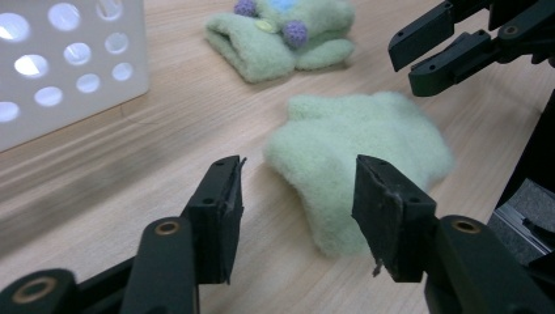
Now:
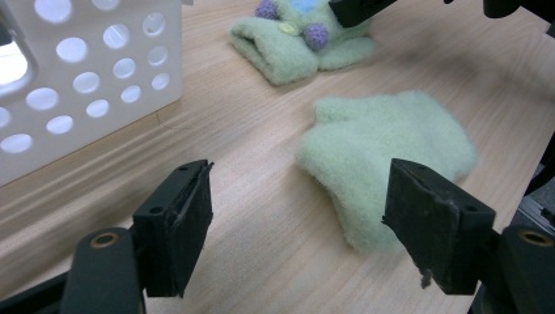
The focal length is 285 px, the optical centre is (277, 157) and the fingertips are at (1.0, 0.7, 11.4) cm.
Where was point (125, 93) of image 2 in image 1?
[80, 82]
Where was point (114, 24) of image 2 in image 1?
[61, 2]
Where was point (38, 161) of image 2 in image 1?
out of view
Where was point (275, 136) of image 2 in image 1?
[246, 134]
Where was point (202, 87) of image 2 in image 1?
[172, 81]
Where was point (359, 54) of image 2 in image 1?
[337, 55]
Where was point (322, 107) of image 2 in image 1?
[295, 105]
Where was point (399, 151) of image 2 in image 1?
[372, 150]
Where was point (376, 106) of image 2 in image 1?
[350, 105]
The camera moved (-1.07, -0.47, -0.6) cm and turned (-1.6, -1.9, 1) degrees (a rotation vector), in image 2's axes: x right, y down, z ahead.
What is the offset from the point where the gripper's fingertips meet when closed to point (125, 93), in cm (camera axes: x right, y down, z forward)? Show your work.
Same point in image 1: (80, 82)
Lens distortion: small
Without the rotation = (80, 82) rotated by (1.6, 1.9, -1) degrees = (91, 79)
Disparity in x = 91 - 125 = -34 px
Pixels from centre = 91 - 277 = -186 px
Depth = (focal length × move right - pixels from centre × move ahead) / disparity = (285 × (-1.07) - (-186) × (-0.6)) / (-34) = (-304.95 - 111.6) / (-34) = -416.55 / (-34) = 12.3 cm
Right of the camera = (x - centre x) × depth / focal length = (125 - 277) × 12.3 / 285 = -6.6 cm
Down from the camera = (y - centre y) × depth / focal length = (93 - 157) × 12.3 / 285 = -2.8 cm
From the fingertips = (right, down, depth) - fingertips = (-6.6, -2.8, 12.3) - (1.0, 0.7, 11.4) = (-7.6, -3.5, 0.9) cm
Between the fingers? no
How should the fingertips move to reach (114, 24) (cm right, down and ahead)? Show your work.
Same point in image 1: (61, 2)
Lens distortion: small
Without the rotation = (61, 2) rotated by (1.6, 1.9, -1) degrees = (70, -1)
Disparity in x = 70 - 114 = -44 px
Pixels from centre = 70 - 277 = -207 px
Depth = (focal length × move right - pixels from centre × move ahead) / disparity = (285 × (-1.07) - (-207) × (-0.6)) / (-44) = (-304.95 - 124.2) / (-44) = -429.15 / (-44) = 9.8 cm
Right of the camera = (x - centre x) × depth / focal length = (114 - 277) × 9.8 / 285 = -5.6 cm
Down from the camera = (y - centre y) × depth / focal length = (24 - 157) × 9.8 / 285 = -4.6 cm
From the fingertips = (right, down, depth) - fingertips = (-5.6, -4.6, 9.8) - (1.0, 0.7, 11.4) = (-6.6, -5.3, -1.6) cm
Between the fingers? no
